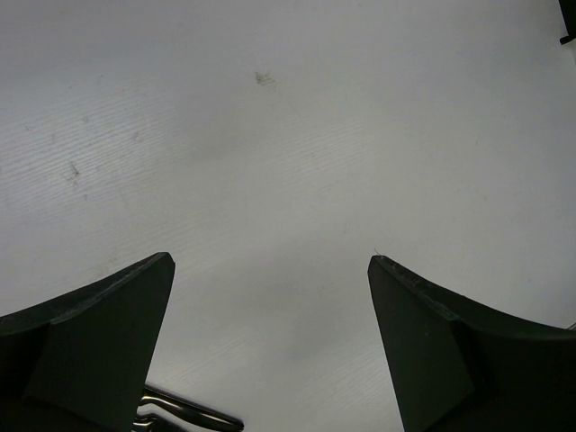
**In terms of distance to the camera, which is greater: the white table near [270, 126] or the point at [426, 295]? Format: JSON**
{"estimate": "white table near [270, 126]"}

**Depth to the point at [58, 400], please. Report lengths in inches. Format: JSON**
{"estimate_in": 3.0}

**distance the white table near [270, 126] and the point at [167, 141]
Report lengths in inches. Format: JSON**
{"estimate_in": 3.9}

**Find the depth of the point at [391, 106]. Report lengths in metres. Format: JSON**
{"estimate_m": 0.390}

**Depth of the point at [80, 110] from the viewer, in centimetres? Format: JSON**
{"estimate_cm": 30.1}

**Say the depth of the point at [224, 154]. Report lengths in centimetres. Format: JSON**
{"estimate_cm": 33.8}

